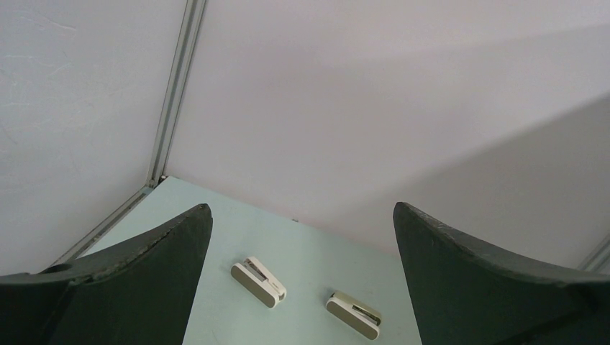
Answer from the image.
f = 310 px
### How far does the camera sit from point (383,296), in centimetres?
Around 68 cm.

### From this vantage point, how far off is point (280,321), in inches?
Around 20 in.

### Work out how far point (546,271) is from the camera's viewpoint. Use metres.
Around 0.07 m.

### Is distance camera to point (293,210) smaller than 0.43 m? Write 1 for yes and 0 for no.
0

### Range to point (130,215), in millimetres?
Around 593 mm.

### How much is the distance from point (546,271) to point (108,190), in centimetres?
Around 67 cm.

